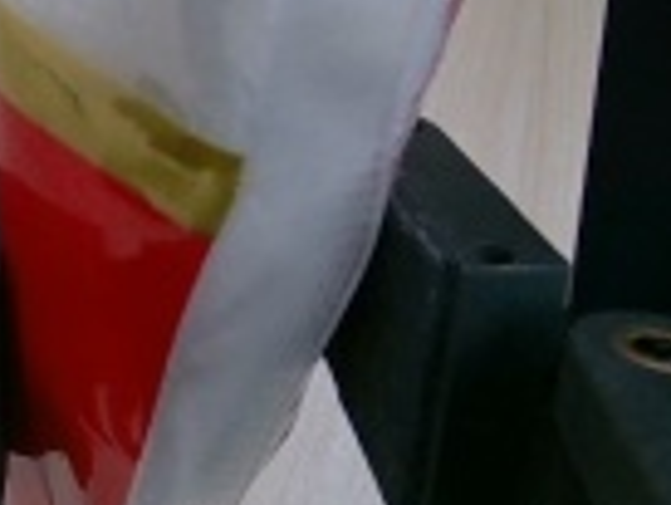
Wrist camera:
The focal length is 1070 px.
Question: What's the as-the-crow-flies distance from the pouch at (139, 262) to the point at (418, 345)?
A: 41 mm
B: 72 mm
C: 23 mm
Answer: C: 23 mm

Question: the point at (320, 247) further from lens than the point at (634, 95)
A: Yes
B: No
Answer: B: No

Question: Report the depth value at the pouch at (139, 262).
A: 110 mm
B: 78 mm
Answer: B: 78 mm

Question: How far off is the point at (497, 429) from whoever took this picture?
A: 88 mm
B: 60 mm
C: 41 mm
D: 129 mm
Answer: A: 88 mm

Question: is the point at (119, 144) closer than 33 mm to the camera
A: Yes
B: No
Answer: B: No

